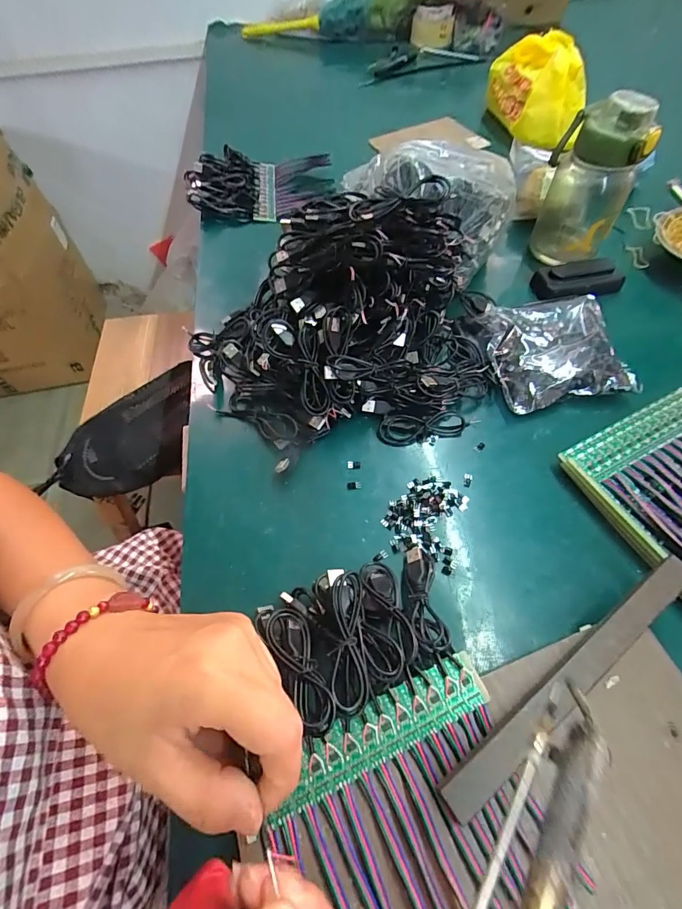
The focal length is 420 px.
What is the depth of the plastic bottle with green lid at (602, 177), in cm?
49.3
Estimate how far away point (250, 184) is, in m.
0.63
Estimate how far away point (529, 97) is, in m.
0.62
